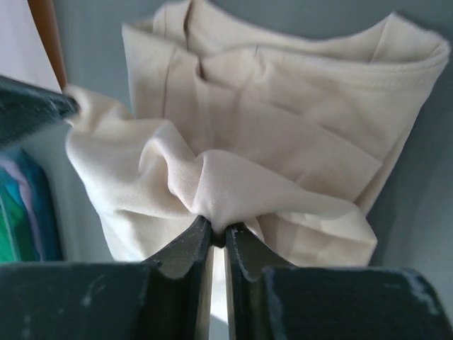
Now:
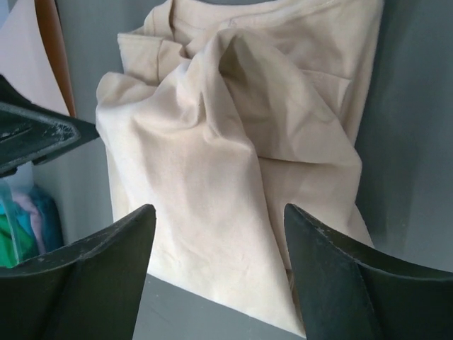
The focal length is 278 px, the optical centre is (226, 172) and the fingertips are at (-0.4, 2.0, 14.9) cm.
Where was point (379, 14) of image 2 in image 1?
[420, 106]
